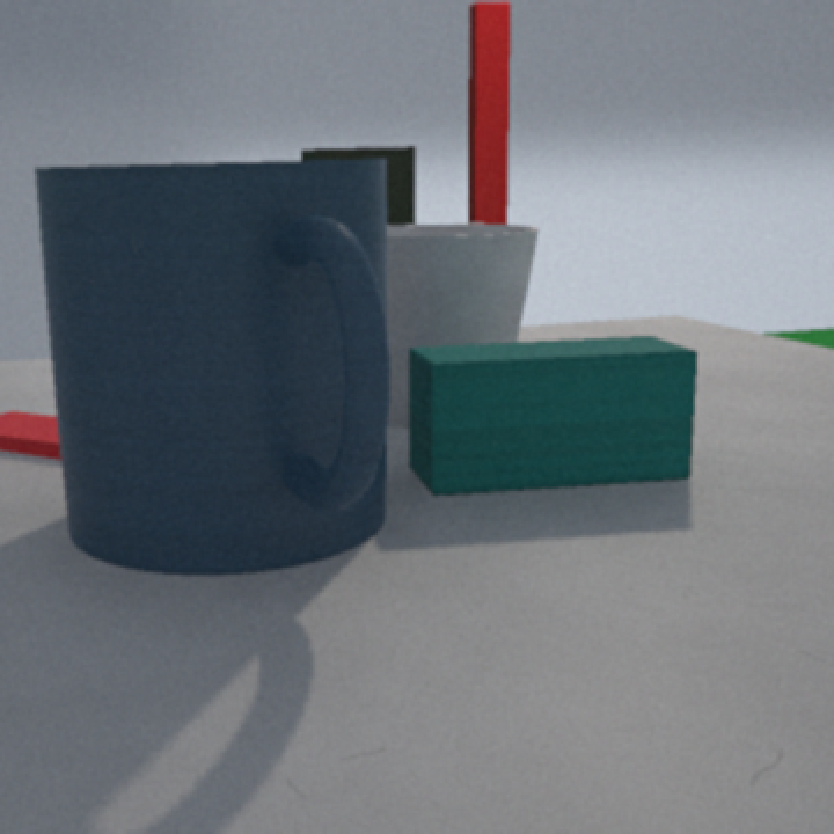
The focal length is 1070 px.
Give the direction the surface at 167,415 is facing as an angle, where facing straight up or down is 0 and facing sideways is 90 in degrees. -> Roughly 89 deg.
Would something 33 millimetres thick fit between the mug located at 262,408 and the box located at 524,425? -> No.
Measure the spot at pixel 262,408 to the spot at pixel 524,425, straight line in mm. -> Roughly 101 millimetres.
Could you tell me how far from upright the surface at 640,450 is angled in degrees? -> Roughly 0 deg.
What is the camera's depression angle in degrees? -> Roughly 13 deg.
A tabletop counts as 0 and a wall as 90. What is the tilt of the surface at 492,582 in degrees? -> Roughly 0 deg.
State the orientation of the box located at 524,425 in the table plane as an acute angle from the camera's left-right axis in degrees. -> Roughly 13 deg.
